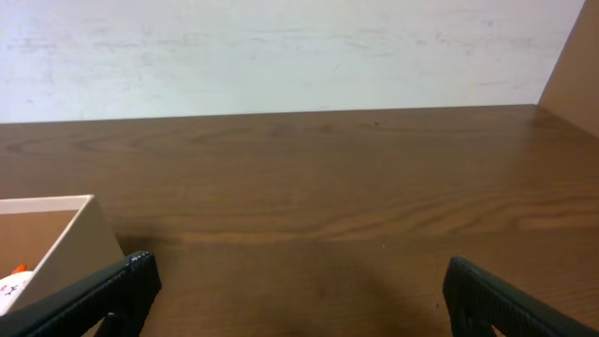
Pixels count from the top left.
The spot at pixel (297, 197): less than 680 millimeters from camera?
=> yes
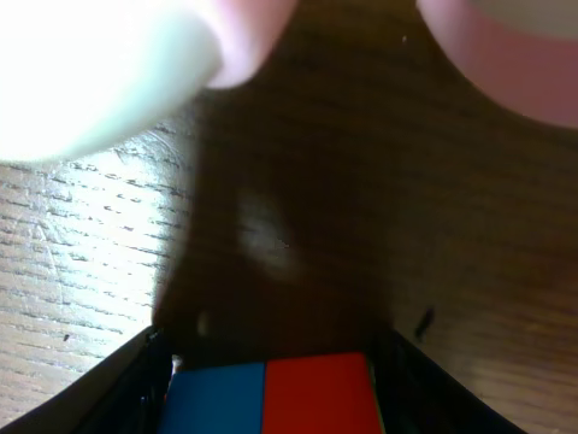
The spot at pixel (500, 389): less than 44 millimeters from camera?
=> no
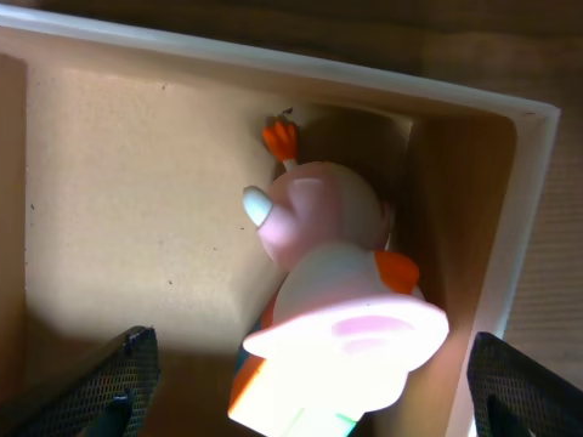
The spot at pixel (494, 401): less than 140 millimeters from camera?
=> yes
